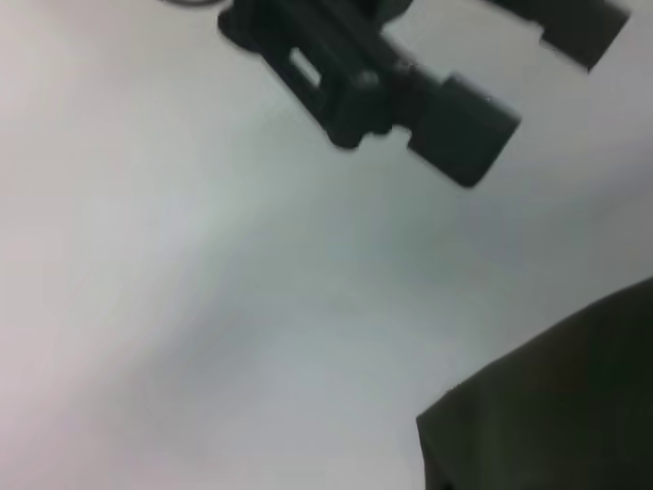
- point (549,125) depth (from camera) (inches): 12.3
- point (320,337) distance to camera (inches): 11.4
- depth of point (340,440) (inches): 10.3
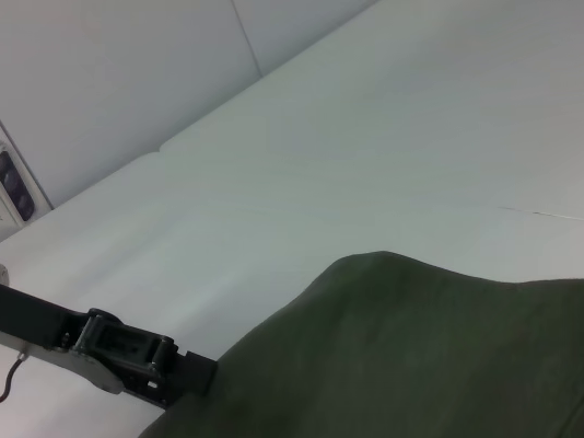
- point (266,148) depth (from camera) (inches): 30.3
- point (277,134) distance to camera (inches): 31.2
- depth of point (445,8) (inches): 38.1
